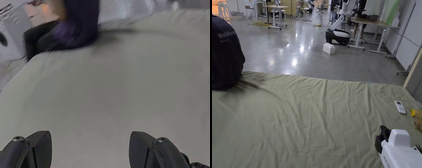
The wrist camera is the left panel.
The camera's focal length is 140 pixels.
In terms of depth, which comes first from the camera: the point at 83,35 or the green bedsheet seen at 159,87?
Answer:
The green bedsheet seen at 159,87
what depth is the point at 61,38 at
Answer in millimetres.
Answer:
680 millimetres
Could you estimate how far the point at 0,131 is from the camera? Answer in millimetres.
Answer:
425 millimetres
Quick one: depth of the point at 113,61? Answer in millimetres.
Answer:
563 millimetres
